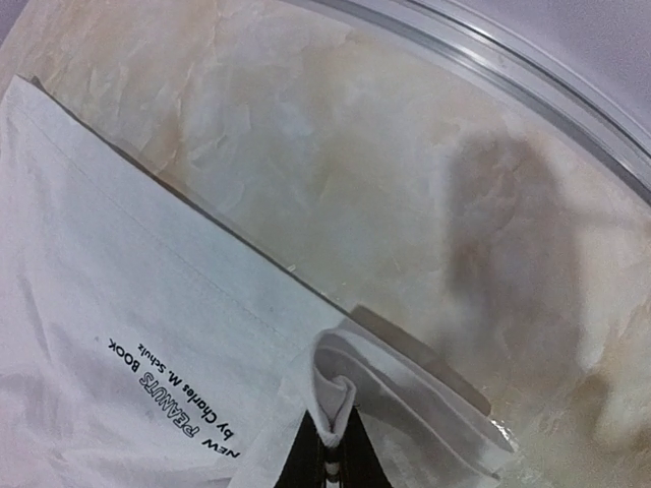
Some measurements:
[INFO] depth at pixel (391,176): 11.7 centimeters
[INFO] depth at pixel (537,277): 10.4 centimeters
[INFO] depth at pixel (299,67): 12.6 centimeters
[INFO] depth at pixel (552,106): 10.9 centimeters
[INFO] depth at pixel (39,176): 15.7 centimeters
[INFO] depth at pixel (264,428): 11.8 centimeters
